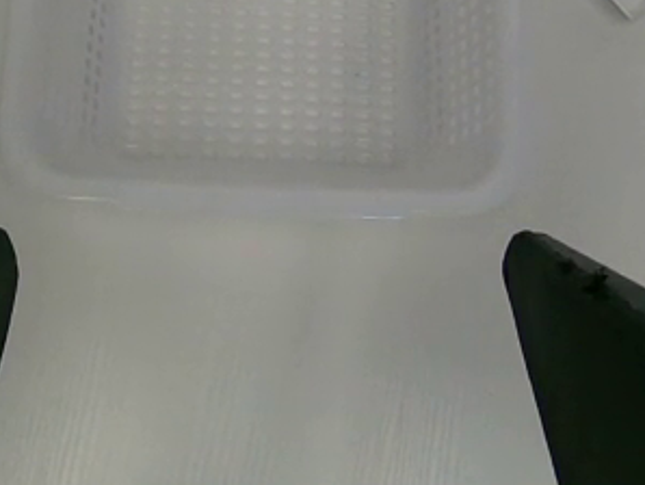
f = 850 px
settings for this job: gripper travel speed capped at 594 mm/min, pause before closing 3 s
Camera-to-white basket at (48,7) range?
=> 43.3 cm
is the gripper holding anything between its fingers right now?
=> no, nothing's between them
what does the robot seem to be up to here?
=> it looks like the open gripper is lining up near a plastic basket, maybe to pick it up or to move something in or out of it.
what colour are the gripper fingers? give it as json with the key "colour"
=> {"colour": "black"}
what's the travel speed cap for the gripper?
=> the gripper's travel speed is capped at 594 mm/min.
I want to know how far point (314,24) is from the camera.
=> 53.6 cm
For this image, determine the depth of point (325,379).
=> 50.6 cm
